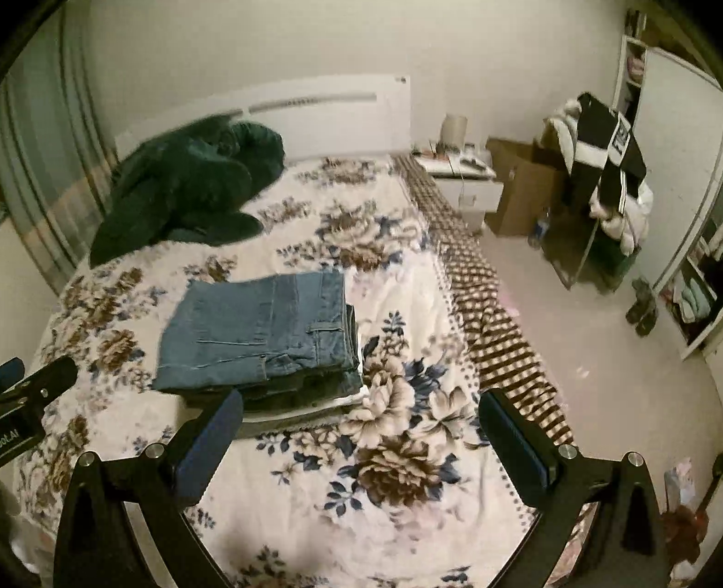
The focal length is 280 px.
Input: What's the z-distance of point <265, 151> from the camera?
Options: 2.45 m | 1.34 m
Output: 1.34 m
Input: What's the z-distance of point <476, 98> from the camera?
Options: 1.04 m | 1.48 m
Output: 1.48 m
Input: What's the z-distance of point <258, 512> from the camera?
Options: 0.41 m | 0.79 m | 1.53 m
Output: 0.41 m
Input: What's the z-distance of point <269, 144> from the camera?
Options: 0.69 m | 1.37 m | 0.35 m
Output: 1.37 m
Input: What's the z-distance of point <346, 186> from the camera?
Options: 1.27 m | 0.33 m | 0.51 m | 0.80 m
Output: 1.27 m
